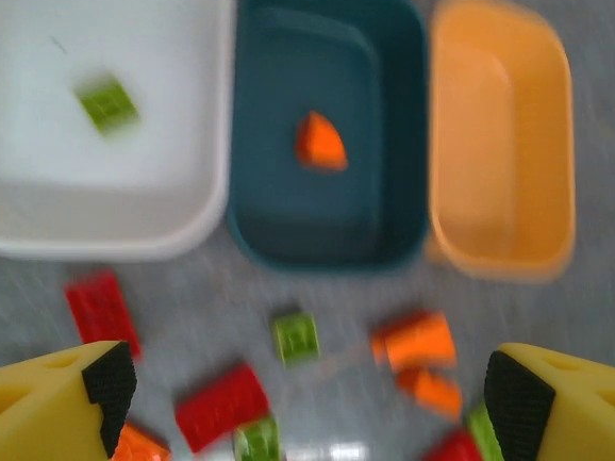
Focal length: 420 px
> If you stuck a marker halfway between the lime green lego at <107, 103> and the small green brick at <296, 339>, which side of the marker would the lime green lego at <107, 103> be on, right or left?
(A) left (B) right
(A) left
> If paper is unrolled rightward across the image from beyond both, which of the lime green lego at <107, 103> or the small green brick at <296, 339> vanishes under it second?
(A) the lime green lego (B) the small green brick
(B) the small green brick
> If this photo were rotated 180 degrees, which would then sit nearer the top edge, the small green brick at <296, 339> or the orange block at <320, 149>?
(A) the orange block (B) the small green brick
(B) the small green brick
